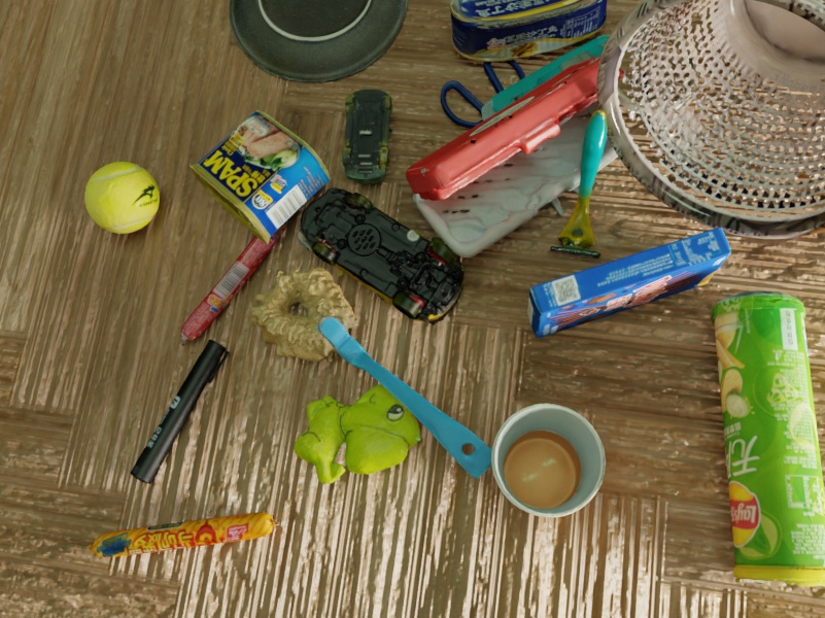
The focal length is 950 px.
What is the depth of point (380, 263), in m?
0.803
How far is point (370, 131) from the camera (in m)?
0.845
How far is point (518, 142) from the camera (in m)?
0.763
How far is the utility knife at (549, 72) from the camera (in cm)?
86.5
